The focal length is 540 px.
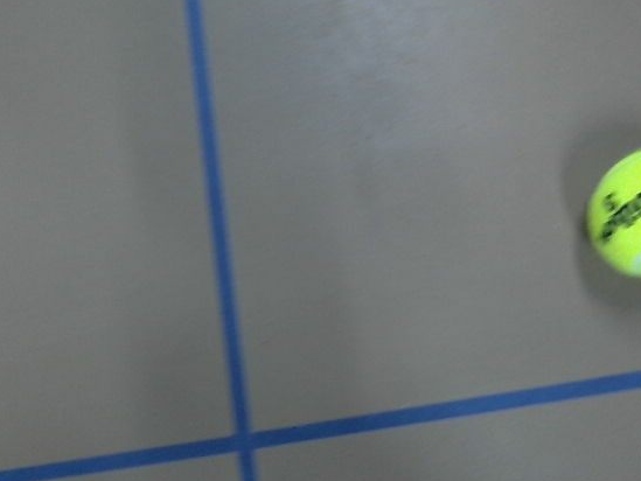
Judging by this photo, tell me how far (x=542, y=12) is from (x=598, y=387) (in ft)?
0.756

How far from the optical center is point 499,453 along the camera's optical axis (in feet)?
1.045

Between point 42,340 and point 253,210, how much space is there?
0.159 meters

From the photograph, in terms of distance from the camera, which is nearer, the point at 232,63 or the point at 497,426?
the point at 497,426

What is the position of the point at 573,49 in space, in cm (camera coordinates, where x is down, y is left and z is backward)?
(-11.7, -15.5, -32.6)

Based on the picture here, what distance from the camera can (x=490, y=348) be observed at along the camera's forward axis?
322 mm

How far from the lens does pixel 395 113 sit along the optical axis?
334 millimetres

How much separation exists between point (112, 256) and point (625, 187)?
0.300m

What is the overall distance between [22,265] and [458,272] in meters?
0.277

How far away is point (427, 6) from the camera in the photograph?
33.6cm

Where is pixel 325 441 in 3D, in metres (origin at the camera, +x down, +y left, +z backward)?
(0.124, -0.003, -0.328)

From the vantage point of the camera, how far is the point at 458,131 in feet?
1.082

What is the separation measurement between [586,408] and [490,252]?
0.108 m

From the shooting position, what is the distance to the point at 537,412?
318 mm

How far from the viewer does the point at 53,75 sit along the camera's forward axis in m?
0.357

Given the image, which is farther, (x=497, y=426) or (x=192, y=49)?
(x=192, y=49)

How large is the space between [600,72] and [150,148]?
11.17 inches

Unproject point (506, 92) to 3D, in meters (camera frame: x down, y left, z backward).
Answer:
(-0.091, -0.114, -0.328)

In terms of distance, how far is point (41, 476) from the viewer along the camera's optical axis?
0.343 m

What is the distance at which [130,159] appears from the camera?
13.76 inches

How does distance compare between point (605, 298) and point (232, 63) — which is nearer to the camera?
point (605, 298)
